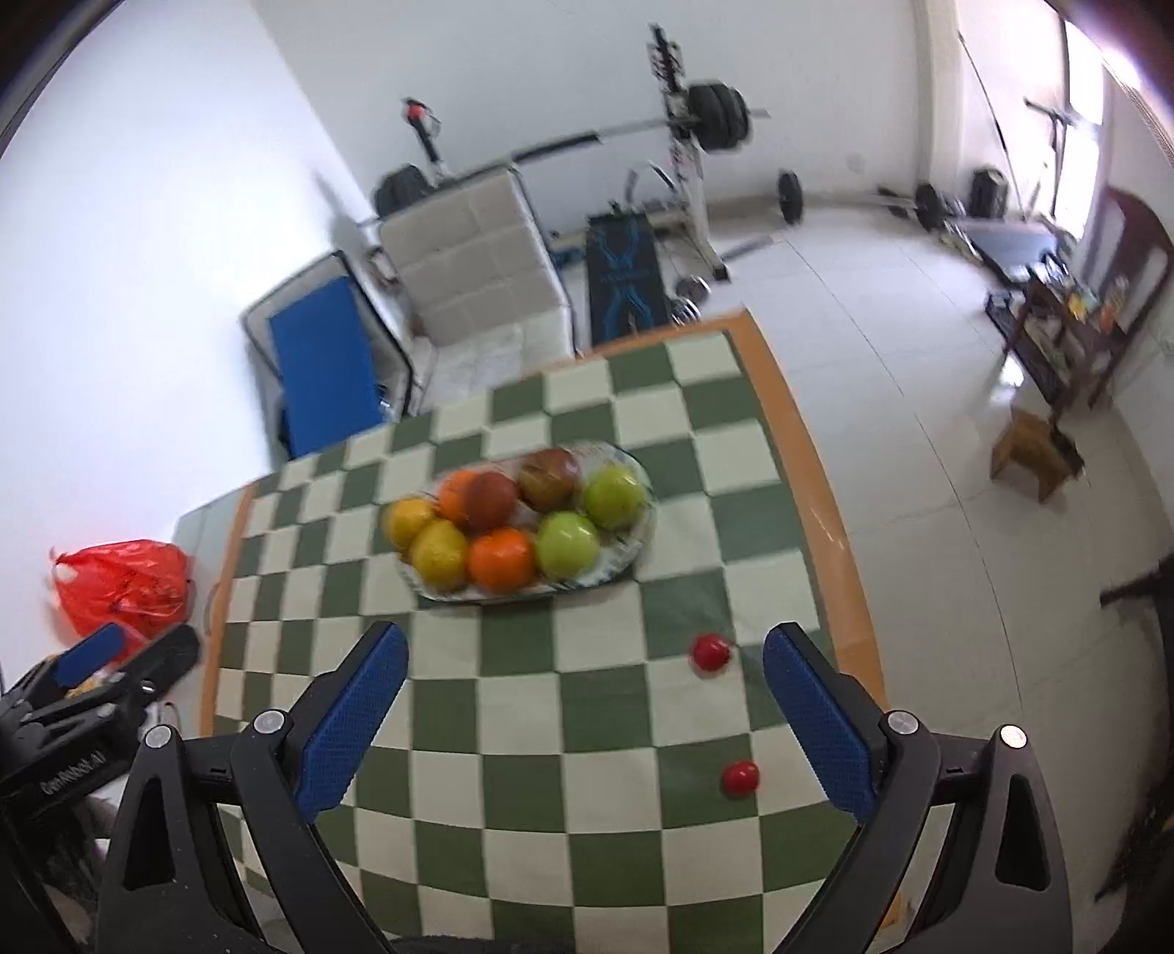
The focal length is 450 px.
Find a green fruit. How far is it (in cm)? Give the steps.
Position in the image: (569, 541)
Opposite edges: (560, 511), (573, 577)
Apparent size = √((573 - 560)² + (577 - 511)²) = 67 px
True size ≈ 5.8 cm
Depth = focal length × true size / apparent size = 450 × 5.8 / 67 = 39.0 cm
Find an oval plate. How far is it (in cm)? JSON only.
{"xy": [617, 548], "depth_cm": 40.8}
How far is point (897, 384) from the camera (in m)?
1.21
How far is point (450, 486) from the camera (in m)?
0.45
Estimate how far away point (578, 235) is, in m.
1.90
